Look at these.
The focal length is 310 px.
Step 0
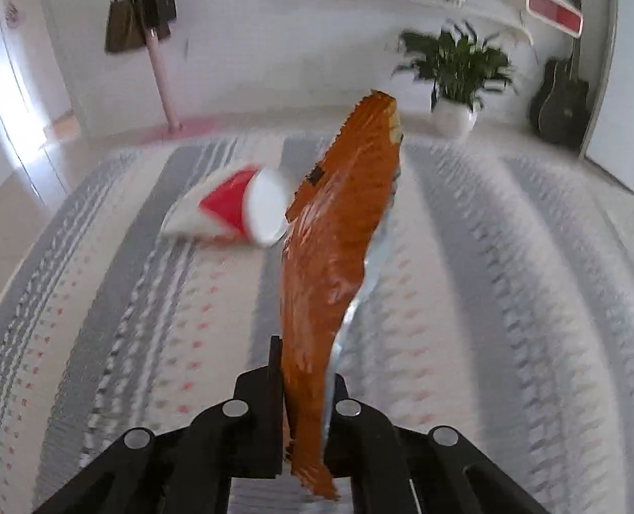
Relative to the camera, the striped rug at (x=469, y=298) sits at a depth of 18.5 cm.
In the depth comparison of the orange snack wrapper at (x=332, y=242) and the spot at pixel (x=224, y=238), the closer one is the orange snack wrapper at (x=332, y=242).
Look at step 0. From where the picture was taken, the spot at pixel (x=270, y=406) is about 8.1 cm away.
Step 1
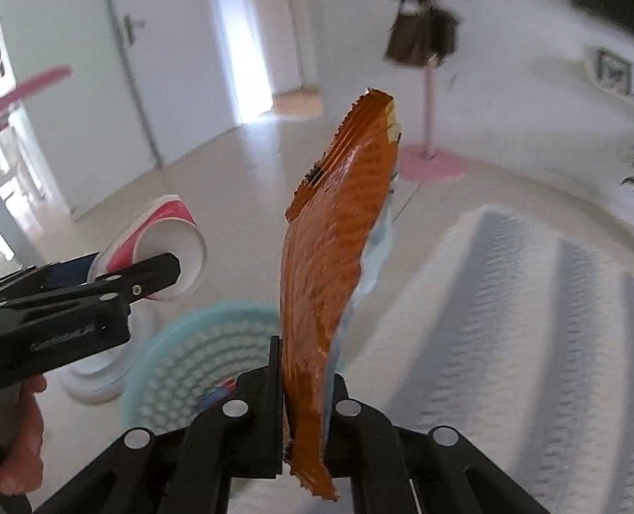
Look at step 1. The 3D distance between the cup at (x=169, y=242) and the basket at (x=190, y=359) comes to 29.8 cm.
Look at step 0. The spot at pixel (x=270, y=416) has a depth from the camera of 7.8 cm.
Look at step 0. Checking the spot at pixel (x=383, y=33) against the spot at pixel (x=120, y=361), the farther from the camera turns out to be the spot at pixel (x=383, y=33).
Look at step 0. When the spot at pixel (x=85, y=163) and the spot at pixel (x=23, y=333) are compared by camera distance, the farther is the spot at pixel (x=85, y=163).
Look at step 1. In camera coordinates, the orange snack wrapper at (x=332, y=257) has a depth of 7.5 cm.
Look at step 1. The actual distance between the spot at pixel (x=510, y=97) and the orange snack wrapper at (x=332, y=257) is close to 155.2 cm.
